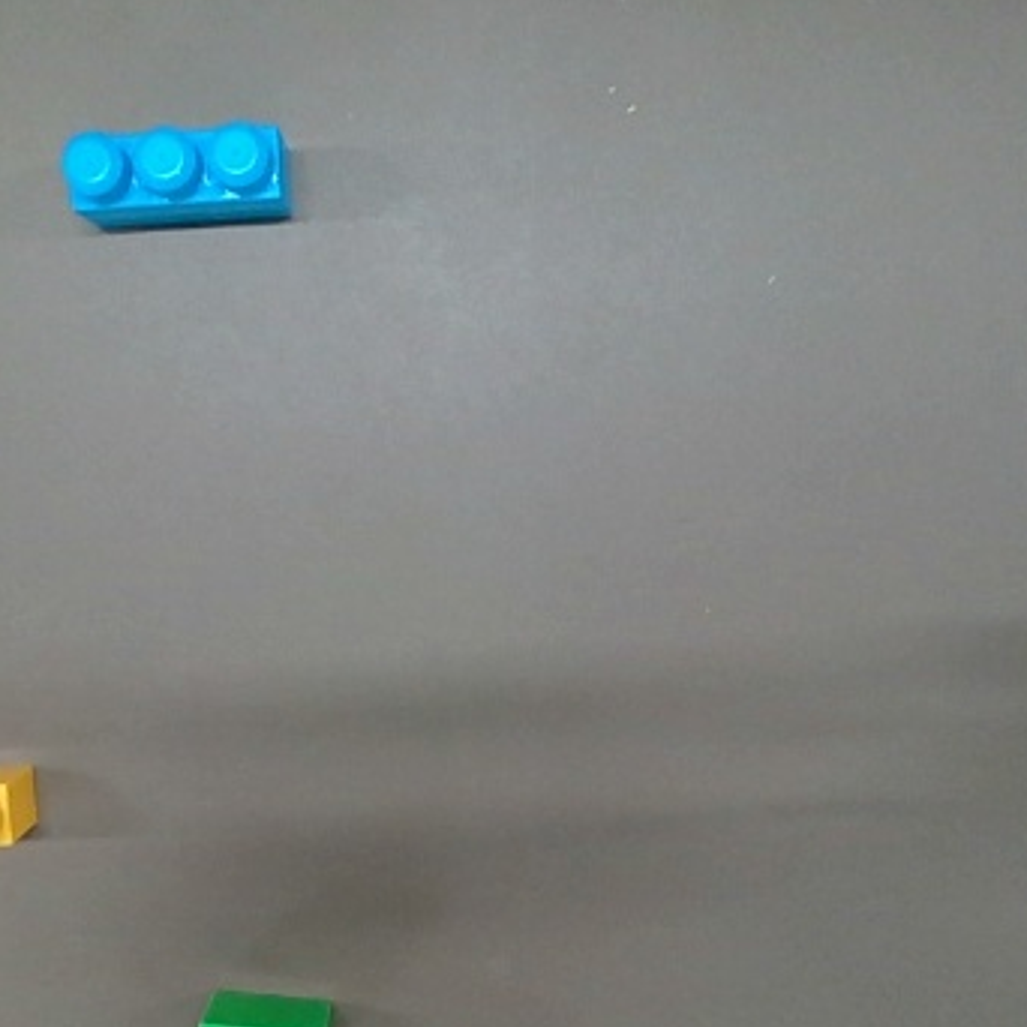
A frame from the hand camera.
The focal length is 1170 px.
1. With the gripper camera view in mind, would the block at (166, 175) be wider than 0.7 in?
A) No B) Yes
B) Yes
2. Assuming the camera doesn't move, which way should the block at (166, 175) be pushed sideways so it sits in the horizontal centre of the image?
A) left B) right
B) right
